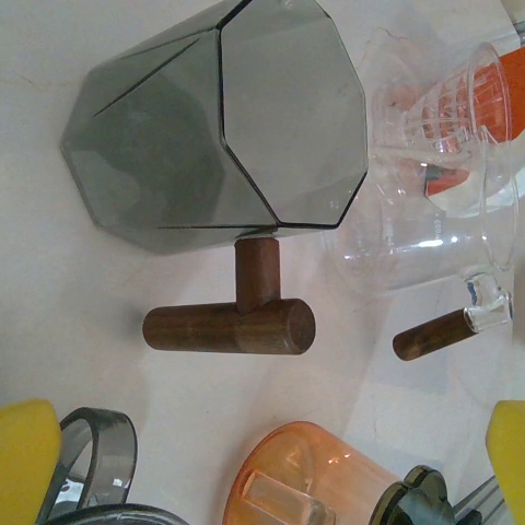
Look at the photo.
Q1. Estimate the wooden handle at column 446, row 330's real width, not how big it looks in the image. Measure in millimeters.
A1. Roughly 20 millimeters

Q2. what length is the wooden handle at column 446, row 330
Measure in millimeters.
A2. Roughly 57 millimeters

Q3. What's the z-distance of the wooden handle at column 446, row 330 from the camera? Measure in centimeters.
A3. Roughly 30.4 centimeters

